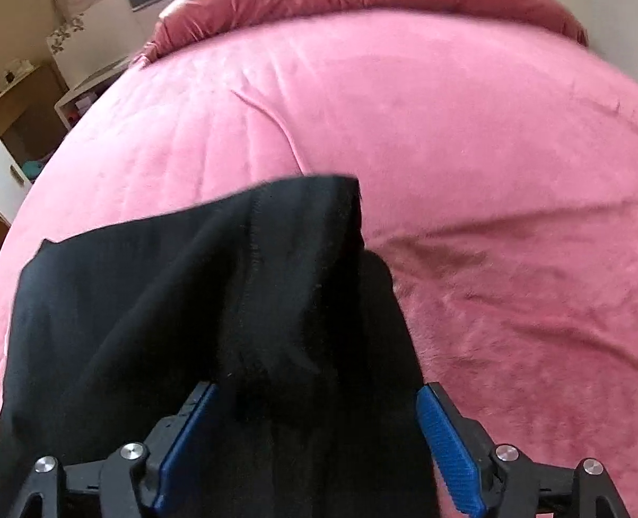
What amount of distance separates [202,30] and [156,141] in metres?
0.645

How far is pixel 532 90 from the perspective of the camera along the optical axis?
36.2cm

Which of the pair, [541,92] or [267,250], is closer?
[267,250]

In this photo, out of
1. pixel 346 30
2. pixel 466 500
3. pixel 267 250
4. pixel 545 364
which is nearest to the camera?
pixel 466 500

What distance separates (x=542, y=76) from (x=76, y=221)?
2.475 feet

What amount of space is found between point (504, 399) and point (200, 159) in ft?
1.240

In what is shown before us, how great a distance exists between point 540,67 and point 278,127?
484 mm

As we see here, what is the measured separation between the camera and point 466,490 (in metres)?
0.058

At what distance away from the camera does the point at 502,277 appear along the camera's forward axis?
21.2 cm

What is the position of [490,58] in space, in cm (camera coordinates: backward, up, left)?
(-42.0, 35.3, -28.6)

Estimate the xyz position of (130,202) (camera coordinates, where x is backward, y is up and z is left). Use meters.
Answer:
(-0.340, 0.074, 0.226)

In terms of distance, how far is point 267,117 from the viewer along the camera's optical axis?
0.379m

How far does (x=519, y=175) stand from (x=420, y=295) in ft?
0.576

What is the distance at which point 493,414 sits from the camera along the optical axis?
0.522 ft

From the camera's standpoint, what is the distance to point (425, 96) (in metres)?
0.364

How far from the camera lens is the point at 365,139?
0.323 m

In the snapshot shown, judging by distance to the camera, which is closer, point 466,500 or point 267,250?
point 466,500

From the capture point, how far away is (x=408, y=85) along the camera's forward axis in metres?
0.386

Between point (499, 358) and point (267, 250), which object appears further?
point (499, 358)

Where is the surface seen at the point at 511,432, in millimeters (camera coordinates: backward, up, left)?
(-150, -101, -117)

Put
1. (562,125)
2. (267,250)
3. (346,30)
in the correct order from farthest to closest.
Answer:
(346,30) > (562,125) > (267,250)

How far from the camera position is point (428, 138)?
31.2cm

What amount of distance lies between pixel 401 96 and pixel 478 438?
0.400 metres
